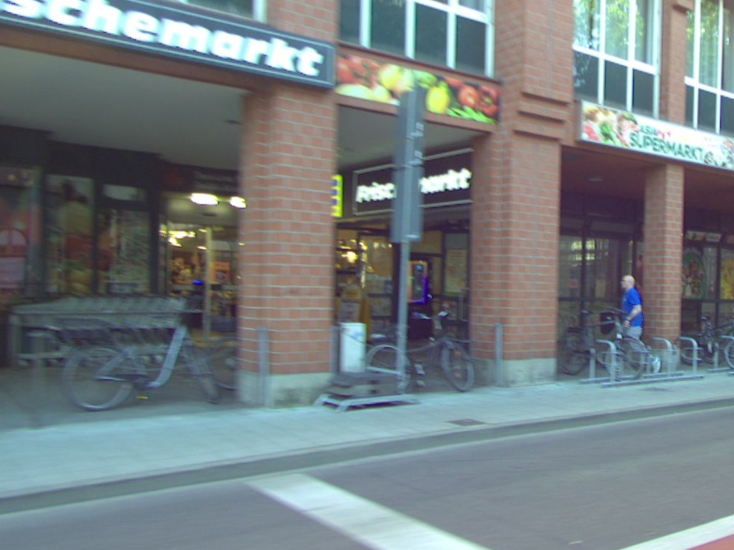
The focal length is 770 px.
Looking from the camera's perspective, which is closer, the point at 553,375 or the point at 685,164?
the point at 553,375

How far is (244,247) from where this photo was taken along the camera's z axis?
9.66 metres

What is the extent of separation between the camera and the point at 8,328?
1257 cm

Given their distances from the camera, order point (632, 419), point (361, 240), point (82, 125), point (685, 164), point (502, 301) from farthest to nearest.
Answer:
point (361, 240), point (685, 164), point (82, 125), point (502, 301), point (632, 419)

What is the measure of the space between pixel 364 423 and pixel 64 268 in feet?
25.7

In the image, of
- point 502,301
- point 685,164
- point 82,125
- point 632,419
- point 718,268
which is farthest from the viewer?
point 718,268

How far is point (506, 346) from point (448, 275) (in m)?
5.01

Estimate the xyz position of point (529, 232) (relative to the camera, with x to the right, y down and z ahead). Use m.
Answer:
(2.43, -0.62, 11.27)

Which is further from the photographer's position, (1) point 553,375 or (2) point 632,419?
(1) point 553,375

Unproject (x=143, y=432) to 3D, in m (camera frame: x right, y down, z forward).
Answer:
(-2.11, 1.47, 7.73)

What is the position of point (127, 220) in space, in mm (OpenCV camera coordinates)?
(-4158, -918, 14371)

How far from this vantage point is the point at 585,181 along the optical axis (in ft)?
53.1

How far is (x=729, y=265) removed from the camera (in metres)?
20.9

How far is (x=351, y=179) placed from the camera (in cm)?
1504

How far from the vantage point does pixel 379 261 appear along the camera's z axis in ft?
58.4

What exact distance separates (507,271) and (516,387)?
1640mm

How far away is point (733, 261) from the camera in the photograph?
69.1 feet

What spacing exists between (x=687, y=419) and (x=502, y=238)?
370 cm

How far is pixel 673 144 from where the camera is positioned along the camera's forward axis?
13.2m

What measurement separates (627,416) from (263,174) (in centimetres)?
530

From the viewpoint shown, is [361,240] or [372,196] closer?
[372,196]

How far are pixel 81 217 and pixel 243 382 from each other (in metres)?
5.99

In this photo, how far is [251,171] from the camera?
9.57m
